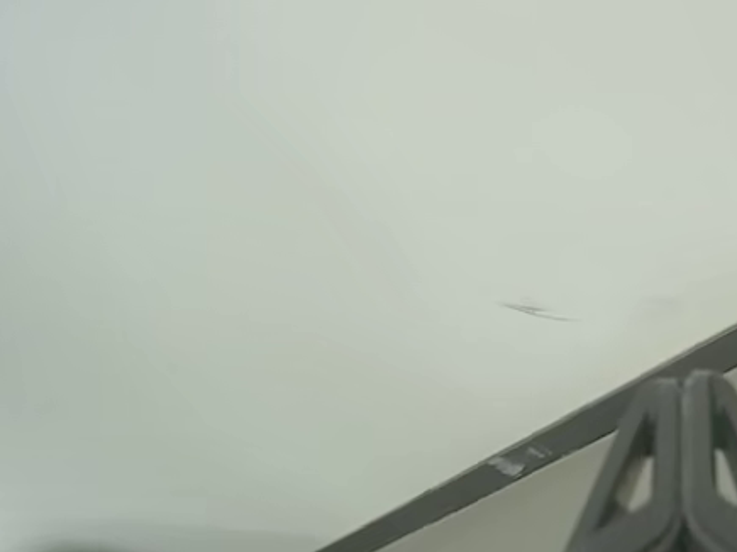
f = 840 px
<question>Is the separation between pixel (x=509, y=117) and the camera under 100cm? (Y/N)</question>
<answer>Y.</answer>
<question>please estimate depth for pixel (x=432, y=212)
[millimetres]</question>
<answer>Approx. 662mm.</answer>
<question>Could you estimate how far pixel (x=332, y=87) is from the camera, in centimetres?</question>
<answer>Approx. 60.6cm.</answer>
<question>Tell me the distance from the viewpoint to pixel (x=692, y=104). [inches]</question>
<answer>Approx. 21.0in.</answer>
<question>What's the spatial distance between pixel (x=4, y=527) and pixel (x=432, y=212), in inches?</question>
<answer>Approx. 32.8in.</answer>
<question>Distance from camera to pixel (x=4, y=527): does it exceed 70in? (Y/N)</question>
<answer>N.</answer>
